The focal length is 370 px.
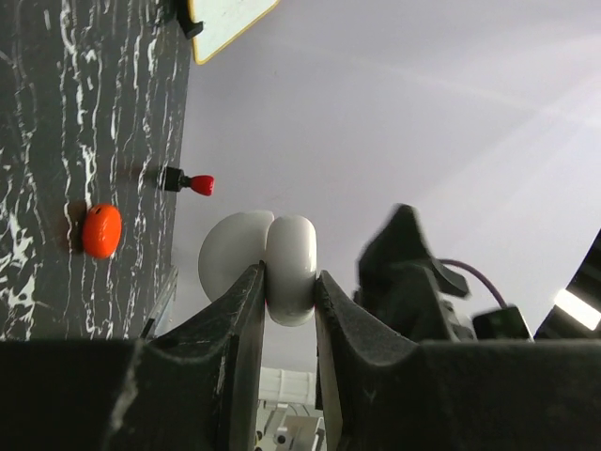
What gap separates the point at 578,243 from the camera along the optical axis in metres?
0.85

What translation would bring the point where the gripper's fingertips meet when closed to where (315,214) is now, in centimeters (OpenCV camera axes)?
(5.0, -4.8, 65.2)

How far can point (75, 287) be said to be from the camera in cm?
31.9

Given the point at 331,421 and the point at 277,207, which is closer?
the point at 331,421

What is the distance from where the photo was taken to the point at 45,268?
0.866 feet

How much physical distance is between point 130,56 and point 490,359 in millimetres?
420

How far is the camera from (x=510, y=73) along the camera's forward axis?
718 mm

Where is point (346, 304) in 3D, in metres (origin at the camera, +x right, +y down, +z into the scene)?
(0.014, 0.021, 0.101)

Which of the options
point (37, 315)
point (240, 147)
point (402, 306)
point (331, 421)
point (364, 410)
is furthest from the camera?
point (240, 147)

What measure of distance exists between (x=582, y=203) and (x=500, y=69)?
1.195 ft

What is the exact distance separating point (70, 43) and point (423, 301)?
293 millimetres

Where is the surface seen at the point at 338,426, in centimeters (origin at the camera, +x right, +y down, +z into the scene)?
(0.9, 3.9, 7.2)

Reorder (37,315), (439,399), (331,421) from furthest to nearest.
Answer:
(37,315), (331,421), (439,399)

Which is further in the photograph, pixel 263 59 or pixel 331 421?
pixel 263 59

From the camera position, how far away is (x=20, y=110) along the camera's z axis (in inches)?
8.17

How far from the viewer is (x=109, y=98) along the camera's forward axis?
12.92 inches

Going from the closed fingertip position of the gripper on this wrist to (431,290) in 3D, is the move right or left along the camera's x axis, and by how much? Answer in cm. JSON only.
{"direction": "right", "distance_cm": 8.8}

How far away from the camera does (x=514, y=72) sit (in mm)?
717

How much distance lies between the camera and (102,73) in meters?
0.31

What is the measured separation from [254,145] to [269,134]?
37 millimetres

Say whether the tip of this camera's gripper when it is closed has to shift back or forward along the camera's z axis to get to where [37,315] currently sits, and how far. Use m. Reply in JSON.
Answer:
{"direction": "forward", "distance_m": 0.113}

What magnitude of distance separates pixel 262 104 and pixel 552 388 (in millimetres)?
735

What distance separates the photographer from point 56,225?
270 millimetres

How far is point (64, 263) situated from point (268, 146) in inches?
20.08

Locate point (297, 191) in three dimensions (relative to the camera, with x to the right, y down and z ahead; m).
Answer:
(0.007, -0.078, 0.781)

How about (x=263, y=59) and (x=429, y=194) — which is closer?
(x=263, y=59)

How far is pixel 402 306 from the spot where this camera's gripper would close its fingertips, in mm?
121
